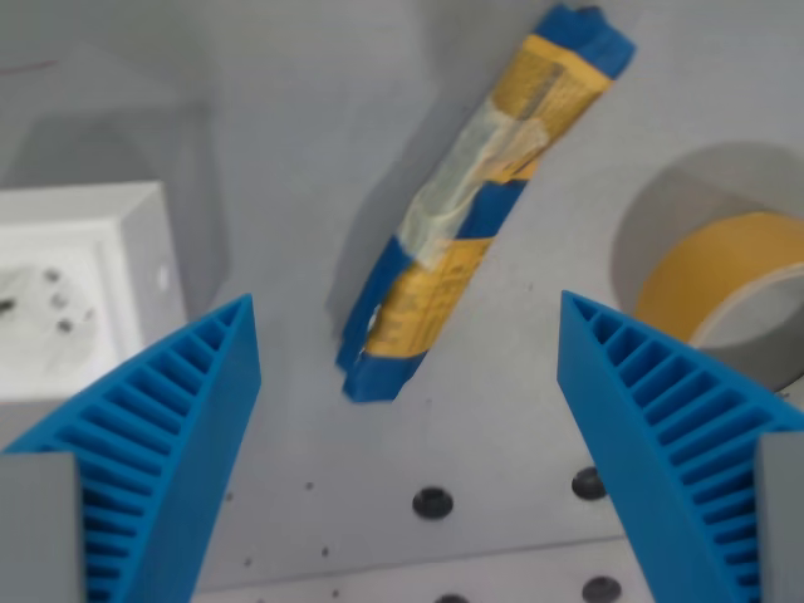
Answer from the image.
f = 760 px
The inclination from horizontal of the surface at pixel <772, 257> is 88°.
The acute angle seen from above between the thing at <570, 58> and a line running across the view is 61°.
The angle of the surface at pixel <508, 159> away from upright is 46°.
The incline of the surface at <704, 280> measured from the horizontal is 90°.
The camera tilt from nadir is 23°.
